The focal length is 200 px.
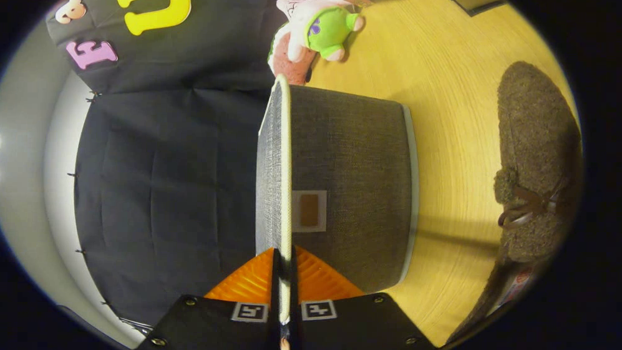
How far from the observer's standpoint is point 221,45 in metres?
0.596

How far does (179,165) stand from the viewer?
2.789 ft

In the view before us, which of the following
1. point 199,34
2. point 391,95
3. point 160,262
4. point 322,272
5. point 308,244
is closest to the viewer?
point 322,272

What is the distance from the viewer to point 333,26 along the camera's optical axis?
0.273 metres

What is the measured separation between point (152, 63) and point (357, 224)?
3.592ft

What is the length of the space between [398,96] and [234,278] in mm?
292

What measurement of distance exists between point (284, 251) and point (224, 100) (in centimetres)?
107.0

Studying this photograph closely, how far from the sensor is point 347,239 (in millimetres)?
171

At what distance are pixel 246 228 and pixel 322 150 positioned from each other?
883 millimetres

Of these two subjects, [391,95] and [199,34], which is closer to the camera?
[391,95]

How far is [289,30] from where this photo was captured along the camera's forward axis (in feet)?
1.238

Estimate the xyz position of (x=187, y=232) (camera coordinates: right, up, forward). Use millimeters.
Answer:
(-584, -331, 825)

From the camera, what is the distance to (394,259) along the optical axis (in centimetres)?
19.6

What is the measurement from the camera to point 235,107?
972mm

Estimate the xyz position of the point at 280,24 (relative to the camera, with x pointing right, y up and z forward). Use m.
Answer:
(-0.081, 0.588, 0.512)

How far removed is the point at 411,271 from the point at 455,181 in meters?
0.142

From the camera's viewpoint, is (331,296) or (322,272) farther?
(322,272)

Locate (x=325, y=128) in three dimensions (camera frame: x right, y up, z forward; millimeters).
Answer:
(13, 45, 169)

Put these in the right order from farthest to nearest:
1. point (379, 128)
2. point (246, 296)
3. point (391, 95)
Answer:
point (391, 95) → point (379, 128) → point (246, 296)

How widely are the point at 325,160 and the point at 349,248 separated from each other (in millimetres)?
93

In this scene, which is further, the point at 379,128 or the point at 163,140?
the point at 163,140

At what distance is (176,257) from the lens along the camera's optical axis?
787mm

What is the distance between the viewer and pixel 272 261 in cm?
12.1
